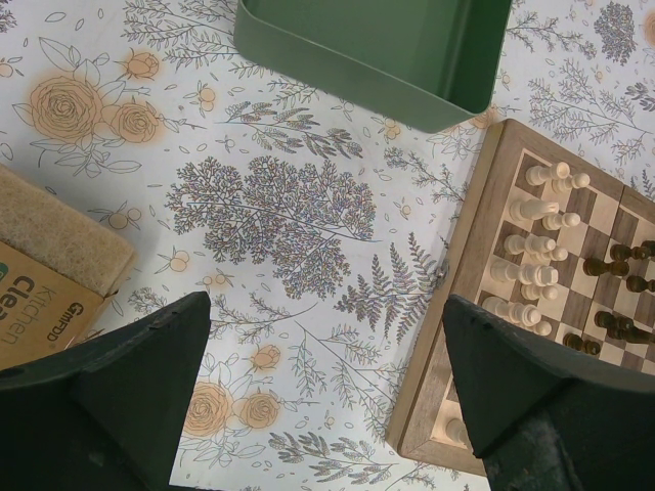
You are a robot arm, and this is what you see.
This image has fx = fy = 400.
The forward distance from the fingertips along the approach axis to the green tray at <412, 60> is twenty-five centimetres.
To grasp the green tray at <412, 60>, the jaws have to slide right.
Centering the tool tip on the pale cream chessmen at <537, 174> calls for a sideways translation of eighteen centimetres right.
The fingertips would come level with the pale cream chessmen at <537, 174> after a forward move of eighteen centimetres.
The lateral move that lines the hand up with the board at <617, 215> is twenty-seven centimetres right.
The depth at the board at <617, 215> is thirty-seven centimetres.
